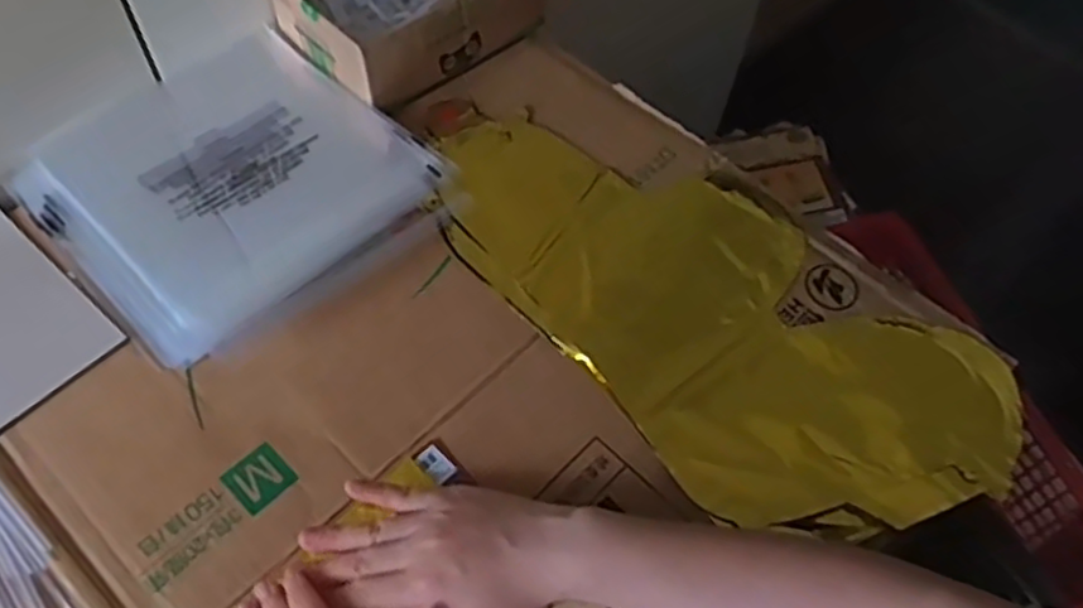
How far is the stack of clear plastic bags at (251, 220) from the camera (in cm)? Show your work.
Edges: (86, 275), (348, 89)
True span ≈ 22.9 cm
Apparent span = √((348 − 86)² + (275 − 89)²) = 321 px
Focal length ≈ 840 px
Distance from the camera = focal length × true span / apparent span = 840 × 22.9 / 321 = 59.9 cm
